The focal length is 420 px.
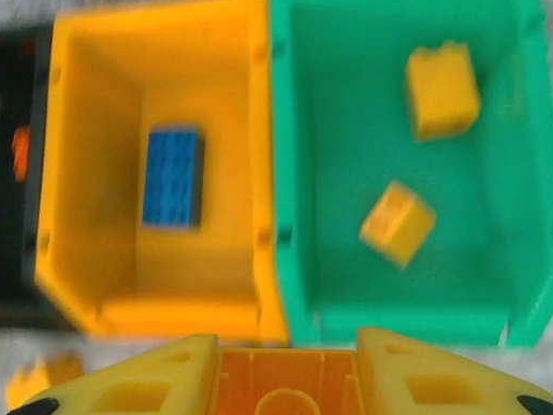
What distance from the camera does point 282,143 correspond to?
0.625 feet

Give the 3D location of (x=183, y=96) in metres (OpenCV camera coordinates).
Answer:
(-0.064, -0.077, 0.287)

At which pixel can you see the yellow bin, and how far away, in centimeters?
(87, 149), 23.5 centimeters

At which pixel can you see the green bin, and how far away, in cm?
(538, 203), 17.1 cm

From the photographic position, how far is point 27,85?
11.66 inches

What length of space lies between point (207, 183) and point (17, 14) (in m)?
0.218

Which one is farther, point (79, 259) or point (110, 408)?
point (79, 259)

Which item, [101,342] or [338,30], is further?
[101,342]

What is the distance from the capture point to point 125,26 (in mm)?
223

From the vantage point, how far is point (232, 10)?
8.09 inches

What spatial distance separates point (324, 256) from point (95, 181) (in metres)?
0.142

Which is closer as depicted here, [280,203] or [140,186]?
[280,203]

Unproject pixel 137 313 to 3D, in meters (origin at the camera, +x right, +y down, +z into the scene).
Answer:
(-0.077, 0.058, 0.235)

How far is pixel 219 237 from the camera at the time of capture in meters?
0.272

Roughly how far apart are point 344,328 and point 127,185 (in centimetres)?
16.2

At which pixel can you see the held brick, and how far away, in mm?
[286, 408], 84 mm

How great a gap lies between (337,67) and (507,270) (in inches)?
6.03

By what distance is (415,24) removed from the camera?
21.5 centimetres

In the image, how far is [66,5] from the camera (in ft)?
1.050

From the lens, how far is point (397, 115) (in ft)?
0.842
